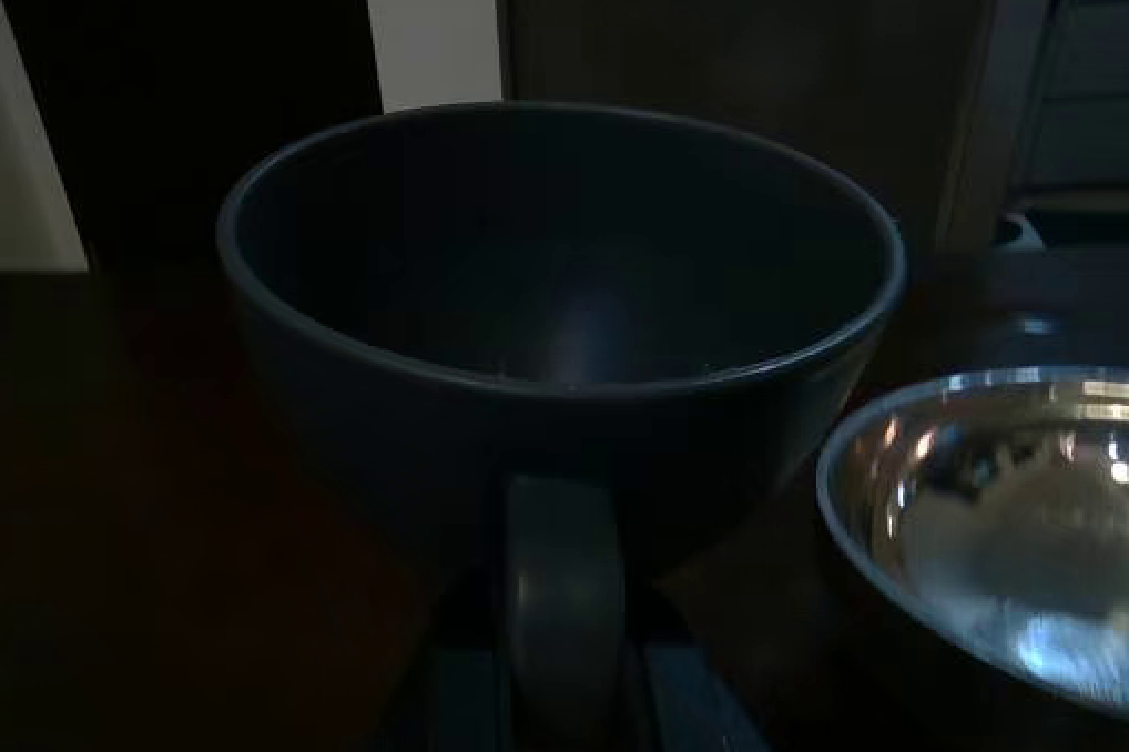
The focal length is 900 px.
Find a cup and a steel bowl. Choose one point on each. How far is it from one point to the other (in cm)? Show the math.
Cup: at (562, 322), depth ≈ 19.4 cm
Steel bowl: at (1005, 522), depth ≈ 28.2 cm
Gap in the image plane ≈ 15.9 cm
Depth gap = 28.2 − 19.4 = 8.8 cm
Straight-line distance = √(gap in the image plane² + depth gap²) = √(15.9² + 8.8²) = 18.2 cm
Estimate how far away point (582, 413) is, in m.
0.094
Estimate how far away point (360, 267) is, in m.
0.176
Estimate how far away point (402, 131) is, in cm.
16.9
